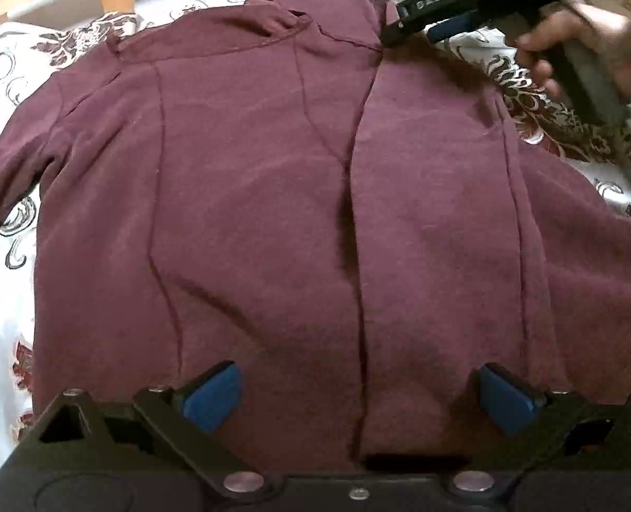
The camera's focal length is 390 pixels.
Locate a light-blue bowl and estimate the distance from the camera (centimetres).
not visible
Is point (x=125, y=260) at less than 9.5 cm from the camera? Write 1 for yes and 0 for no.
0
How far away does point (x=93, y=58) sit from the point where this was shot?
32.5 cm
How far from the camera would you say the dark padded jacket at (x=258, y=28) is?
not visible
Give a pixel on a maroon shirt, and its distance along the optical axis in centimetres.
(x=333, y=207), 20.5 cm
